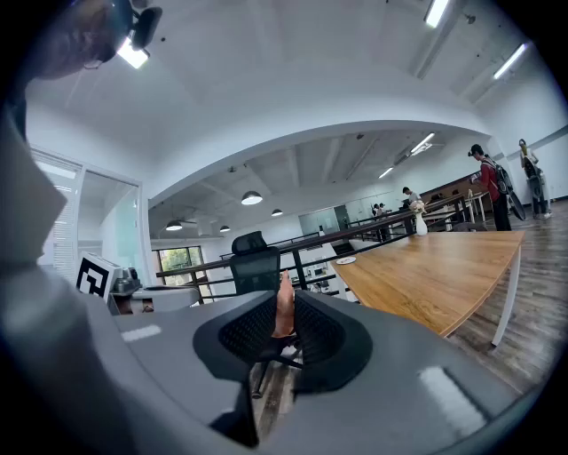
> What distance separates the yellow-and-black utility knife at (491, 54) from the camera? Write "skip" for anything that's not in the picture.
skip
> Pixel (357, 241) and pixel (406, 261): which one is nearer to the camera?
Pixel (406, 261)
